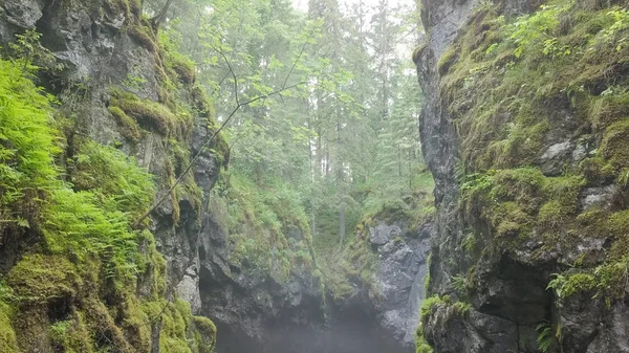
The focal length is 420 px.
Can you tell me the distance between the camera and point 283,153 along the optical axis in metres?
21.9

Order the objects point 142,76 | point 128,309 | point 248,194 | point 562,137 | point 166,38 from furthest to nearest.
point 248,194 > point 166,38 > point 142,76 > point 562,137 > point 128,309

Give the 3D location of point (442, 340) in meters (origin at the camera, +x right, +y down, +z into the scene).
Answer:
(2.64, 3.38, 8.59)

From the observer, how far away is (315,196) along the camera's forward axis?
25.0m

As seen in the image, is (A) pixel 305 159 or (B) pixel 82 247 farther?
(A) pixel 305 159

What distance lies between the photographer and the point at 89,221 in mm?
4637

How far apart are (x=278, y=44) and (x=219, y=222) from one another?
41.0 feet

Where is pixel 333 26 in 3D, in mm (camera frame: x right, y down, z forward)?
(1189, -9187, 25594)

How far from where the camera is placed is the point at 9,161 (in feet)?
12.8

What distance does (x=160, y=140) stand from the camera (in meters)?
8.42

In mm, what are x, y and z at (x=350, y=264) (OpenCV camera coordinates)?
(1926, 4688, 22234)

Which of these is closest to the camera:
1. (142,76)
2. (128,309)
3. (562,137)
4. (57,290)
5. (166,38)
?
(57,290)

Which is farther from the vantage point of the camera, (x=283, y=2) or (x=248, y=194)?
(x=283, y=2)

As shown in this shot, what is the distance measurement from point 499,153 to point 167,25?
12.6 meters

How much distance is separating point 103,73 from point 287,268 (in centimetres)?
1244

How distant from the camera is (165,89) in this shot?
9531 mm

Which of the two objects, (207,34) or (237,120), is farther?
(237,120)

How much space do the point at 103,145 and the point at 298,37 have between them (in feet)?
11.6

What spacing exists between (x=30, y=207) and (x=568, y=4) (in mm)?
7769

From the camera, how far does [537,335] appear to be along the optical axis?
6.14 meters

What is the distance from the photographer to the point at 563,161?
6219mm

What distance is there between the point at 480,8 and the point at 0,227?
35.8 ft

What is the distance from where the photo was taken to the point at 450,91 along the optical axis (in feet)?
34.1
